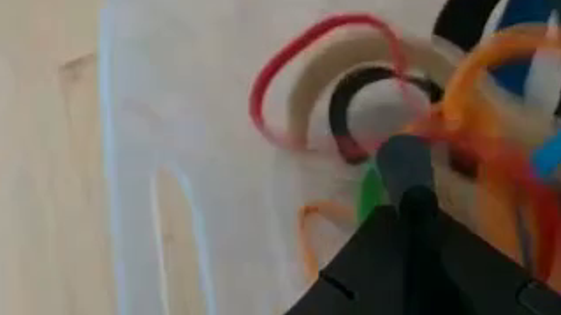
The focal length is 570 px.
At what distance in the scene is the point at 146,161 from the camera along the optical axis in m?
0.18

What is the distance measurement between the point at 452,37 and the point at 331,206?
58mm

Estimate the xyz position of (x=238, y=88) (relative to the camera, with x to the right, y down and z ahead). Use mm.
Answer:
(-13, -22, 185)

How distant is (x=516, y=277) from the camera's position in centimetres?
7.2

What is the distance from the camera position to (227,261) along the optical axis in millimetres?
166

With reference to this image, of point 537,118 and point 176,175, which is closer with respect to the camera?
point 537,118

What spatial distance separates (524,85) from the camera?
0.405 feet

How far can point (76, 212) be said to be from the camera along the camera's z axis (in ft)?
0.59

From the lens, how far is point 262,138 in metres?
0.18

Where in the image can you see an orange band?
[461,111]

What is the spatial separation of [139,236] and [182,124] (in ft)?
0.12

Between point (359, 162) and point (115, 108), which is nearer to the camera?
point (359, 162)

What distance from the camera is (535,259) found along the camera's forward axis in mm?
104

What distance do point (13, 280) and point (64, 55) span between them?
0.07 m

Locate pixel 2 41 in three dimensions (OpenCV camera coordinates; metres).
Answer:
(-0.097, -0.041, 0.210)

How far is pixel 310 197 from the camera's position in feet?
0.55

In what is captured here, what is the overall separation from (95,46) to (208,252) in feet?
0.28

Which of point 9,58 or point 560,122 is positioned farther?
point 9,58
